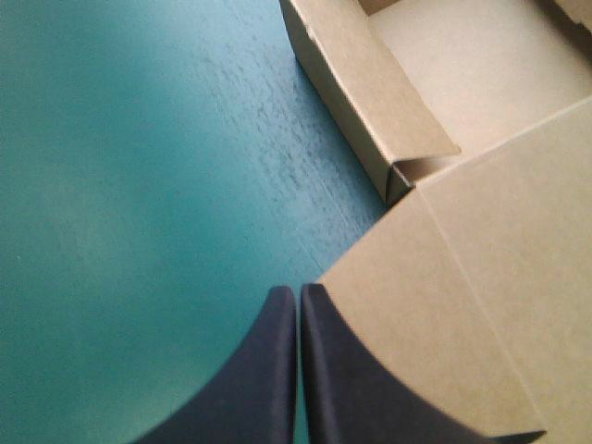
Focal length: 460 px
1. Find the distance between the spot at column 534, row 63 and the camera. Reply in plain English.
Close to 16.0 inches.
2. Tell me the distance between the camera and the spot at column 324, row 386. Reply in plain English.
Somewhere near 2.9 inches.
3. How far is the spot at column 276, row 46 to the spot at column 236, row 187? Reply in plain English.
5.9 inches
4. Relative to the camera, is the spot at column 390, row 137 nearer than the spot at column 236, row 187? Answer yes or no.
yes
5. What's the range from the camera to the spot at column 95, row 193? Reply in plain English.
17.1 inches, roughly.
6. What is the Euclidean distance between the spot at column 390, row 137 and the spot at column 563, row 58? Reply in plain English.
They're about 8.5 inches apart.
